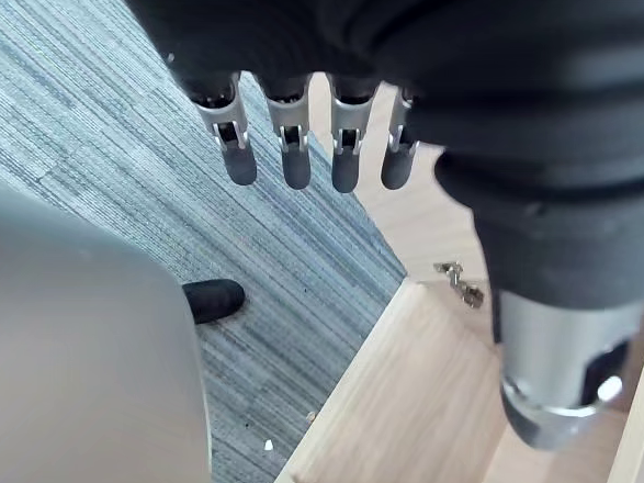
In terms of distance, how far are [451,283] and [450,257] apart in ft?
0.188

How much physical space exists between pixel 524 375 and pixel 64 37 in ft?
2.437

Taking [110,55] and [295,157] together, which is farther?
[110,55]

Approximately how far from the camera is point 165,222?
56.3 cm

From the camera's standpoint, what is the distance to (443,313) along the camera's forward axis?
665 millimetres

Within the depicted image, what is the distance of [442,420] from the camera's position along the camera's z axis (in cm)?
63.0

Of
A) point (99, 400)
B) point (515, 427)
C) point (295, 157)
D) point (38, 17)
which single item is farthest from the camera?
point (38, 17)

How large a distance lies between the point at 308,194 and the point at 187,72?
1.922 feet

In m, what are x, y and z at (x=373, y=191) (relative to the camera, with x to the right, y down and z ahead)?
(0.094, -0.090, 0.596)

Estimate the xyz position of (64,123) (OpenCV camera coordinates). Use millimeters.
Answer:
(-395, -181, 529)

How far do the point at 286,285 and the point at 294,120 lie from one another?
502 mm

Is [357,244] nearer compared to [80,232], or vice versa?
[80,232]

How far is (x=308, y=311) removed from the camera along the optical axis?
2.088 feet

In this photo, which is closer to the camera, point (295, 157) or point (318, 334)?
point (295, 157)

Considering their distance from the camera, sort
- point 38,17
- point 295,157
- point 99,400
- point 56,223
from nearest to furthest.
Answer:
1. point 99,400
2. point 56,223
3. point 295,157
4. point 38,17

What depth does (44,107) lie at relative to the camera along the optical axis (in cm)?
52.2

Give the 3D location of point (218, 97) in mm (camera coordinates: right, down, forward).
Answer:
(-36, -50, 118)

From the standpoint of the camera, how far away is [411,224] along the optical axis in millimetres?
572

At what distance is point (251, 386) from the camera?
580mm

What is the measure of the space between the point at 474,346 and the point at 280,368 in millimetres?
402

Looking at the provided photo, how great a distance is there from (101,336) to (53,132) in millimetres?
582

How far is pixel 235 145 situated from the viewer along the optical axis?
150mm

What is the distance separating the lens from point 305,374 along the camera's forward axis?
0.618 meters
